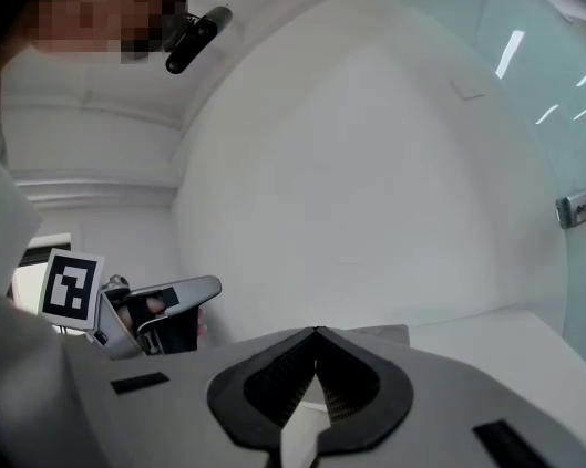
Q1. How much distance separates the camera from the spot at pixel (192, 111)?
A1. about 165.7 centimetres

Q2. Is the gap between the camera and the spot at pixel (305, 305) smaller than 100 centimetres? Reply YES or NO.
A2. YES

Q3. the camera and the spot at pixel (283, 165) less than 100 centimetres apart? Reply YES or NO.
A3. YES

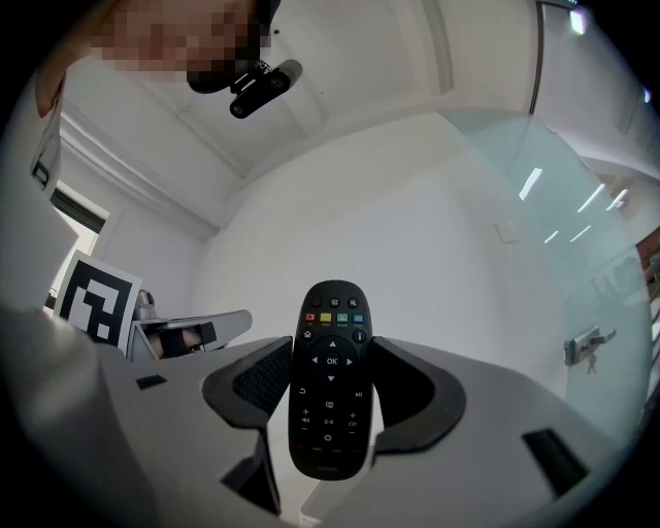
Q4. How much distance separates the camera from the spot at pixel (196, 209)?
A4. about 109.9 centimetres

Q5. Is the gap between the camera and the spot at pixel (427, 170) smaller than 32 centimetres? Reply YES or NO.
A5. NO

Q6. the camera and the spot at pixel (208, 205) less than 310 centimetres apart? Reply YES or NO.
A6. YES

